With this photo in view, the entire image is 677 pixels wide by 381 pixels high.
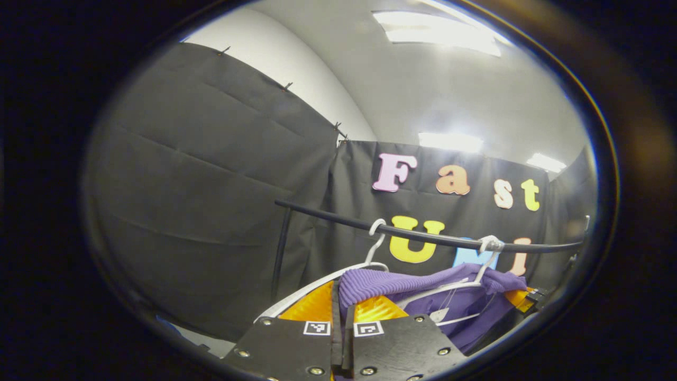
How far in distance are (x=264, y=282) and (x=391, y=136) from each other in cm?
322.1

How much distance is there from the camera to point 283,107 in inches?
37.62

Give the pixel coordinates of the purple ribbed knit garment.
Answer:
(423, 288)

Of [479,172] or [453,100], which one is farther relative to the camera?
[453,100]

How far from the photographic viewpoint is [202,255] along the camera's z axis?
1.744 ft

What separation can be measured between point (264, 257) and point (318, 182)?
0.671m

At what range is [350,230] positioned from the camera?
1.036 metres

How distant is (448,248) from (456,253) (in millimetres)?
62

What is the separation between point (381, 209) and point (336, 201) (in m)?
0.307

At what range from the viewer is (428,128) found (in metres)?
2.397

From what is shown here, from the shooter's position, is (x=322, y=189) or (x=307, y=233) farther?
(x=322, y=189)

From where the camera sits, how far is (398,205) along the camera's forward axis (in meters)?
1.042

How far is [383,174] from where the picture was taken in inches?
45.79

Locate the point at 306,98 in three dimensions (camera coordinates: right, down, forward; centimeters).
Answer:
(-29.1, -97.4, 128.8)

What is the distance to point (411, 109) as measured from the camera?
207.1 cm

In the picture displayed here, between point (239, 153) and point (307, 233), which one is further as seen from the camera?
point (307, 233)

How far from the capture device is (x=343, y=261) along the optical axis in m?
0.936

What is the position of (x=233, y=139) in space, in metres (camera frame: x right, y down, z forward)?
(-0.534, -0.312, 0.697)
